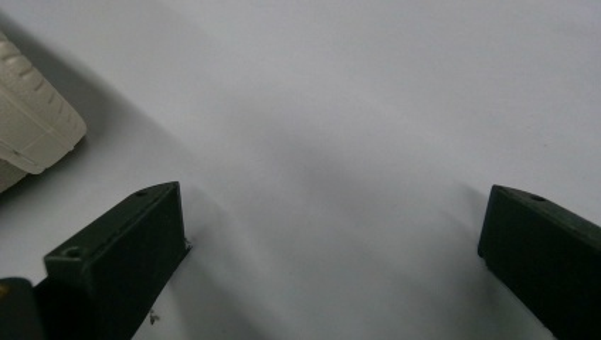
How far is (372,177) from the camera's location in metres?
0.108

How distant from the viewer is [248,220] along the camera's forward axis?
102 millimetres

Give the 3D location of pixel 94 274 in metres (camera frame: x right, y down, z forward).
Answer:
(-0.034, 0.017, 0.051)

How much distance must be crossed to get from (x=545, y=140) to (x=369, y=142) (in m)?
0.066

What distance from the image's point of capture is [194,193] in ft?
0.349

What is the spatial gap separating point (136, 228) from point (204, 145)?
0.057m

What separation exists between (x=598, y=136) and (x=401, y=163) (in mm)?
77

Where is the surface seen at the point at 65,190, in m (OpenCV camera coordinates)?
(-0.083, 0.007, 0.108)

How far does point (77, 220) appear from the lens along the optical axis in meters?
0.103

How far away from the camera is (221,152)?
0.114 meters

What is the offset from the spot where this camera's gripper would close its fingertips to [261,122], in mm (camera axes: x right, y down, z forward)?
(-24, -25, 7)

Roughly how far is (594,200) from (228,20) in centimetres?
16.1

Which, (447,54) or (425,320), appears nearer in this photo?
(425,320)

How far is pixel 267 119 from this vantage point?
0.393 ft

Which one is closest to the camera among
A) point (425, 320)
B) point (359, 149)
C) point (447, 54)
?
point (425, 320)

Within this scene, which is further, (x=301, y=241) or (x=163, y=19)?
(x=163, y=19)

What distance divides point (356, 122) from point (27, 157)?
0.364 feet

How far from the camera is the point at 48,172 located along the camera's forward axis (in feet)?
0.365

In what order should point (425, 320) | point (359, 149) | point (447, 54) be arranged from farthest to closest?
point (447, 54) → point (359, 149) → point (425, 320)

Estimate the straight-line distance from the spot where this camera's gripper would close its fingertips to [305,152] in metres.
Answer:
0.015

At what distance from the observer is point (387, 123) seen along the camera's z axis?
11.8 cm

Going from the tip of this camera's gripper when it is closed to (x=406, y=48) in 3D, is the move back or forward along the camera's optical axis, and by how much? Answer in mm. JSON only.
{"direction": "forward", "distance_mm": 23}

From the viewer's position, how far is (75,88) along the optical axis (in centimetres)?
12.7

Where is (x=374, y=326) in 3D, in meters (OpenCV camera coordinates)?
(0.021, 0.045, 0.088)

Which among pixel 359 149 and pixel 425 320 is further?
pixel 359 149

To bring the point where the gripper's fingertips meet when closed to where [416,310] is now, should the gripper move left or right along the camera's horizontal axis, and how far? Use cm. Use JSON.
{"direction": "right", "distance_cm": 2.5}

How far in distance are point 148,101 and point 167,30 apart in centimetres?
4.1
